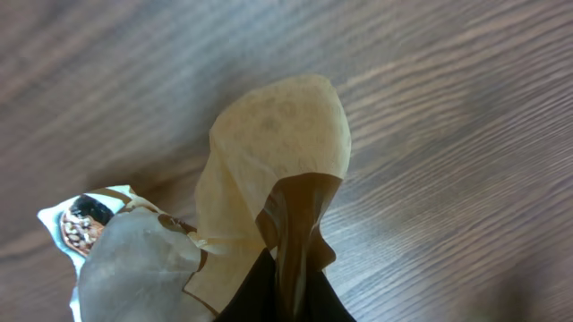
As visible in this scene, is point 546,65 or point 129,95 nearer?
point 129,95

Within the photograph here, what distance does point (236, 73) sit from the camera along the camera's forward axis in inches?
7.80

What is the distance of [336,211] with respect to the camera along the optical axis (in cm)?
23.9

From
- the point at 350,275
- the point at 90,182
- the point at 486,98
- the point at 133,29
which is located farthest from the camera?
the point at 350,275

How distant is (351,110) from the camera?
216mm

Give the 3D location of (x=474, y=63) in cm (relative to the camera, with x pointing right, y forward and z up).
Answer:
(14.2, 21.8, 7.4)

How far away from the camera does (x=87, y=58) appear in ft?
0.603

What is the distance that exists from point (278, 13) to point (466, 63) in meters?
0.145

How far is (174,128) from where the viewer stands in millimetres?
203

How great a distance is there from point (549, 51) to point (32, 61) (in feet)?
1.200

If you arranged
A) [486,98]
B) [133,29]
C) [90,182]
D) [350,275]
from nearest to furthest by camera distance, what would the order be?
[133,29] → [90,182] → [486,98] → [350,275]

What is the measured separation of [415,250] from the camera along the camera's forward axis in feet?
0.856

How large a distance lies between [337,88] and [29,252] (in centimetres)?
25.9

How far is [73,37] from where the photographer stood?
18.0 centimetres

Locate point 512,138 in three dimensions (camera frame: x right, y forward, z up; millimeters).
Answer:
(188, 241, 20)

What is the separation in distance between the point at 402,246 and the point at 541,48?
19.1 centimetres

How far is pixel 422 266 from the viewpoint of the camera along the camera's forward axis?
0.267 metres

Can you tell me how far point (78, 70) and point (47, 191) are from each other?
0.090 m

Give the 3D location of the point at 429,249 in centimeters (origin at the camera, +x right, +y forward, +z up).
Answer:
(12.8, 26.2, -7.9)

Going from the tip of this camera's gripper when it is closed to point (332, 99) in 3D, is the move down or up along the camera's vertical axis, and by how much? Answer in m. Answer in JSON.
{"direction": "up", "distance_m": 0.078}

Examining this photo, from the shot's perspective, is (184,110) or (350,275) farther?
(350,275)

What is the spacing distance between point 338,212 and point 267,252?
16.0 cm

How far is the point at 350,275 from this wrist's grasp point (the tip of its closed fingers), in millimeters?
186

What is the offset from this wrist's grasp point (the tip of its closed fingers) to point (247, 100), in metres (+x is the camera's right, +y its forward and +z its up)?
(-0.027, 0.107, 0.076)

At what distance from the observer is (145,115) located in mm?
199

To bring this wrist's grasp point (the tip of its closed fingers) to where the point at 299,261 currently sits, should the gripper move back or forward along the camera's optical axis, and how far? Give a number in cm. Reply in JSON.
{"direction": "back", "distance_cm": 1.7}
